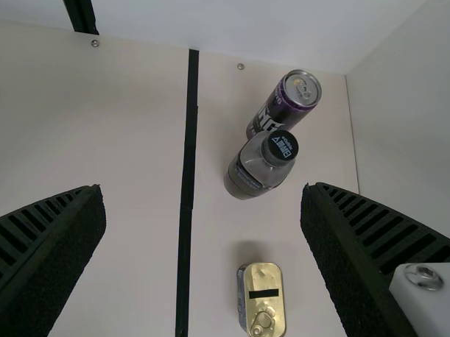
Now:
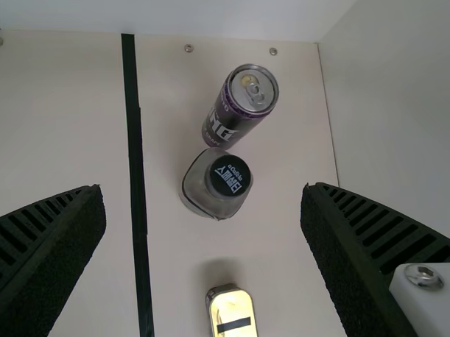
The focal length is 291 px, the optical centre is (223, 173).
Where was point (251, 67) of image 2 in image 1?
[301, 72]
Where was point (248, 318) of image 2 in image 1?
[276, 290]
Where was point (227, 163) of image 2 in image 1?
[281, 135]
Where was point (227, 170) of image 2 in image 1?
[281, 140]
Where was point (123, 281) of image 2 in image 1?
[167, 246]
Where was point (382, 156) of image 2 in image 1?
[400, 163]
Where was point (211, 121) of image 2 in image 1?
[260, 117]
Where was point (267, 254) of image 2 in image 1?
[294, 243]
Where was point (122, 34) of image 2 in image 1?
[190, 50]
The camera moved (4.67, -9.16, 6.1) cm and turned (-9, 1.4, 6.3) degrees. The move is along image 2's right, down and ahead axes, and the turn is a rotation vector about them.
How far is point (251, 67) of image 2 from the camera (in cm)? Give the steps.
In image 1: (301, 72)
Lens distortion: small
With the camera's turn undone = (301, 72) rotated by (9, -1.4, -6.3) degrees = (284, 10)
Parallax in y = 10 − 67 = -57 px
Pixels from centre = 10 − 173 = -163 px
Depth = (focal length × move down − pixels from centre × move ahead) ÷ parallax = (291 × (-9.16) − (-163) × 6.1) ÷ (-57) = (-2665.56 − (-994.3)) ÷ (-57) = -1671.26 ÷ (-57) = 29.3 cm
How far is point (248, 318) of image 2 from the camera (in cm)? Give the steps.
In image 1: (276, 290)
Lens distortion: small
With the camera's turn undone = (276, 290) rotated by (9, -1.4, -6.3) degrees = (276, 234)
Parallax in y = 234 − 318 = -84 px
Pixels from centre = 234 − 173 = 61 px
Depth = (focal length × move down − pixels from centre × move ahead) ÷ parallax = (291 × (-9.16) − 61 × 6.1) ÷ (-84) = (-2665.56 − 372.1) ÷ (-84) = -3037.66 ÷ (-84) = 36.2 cm
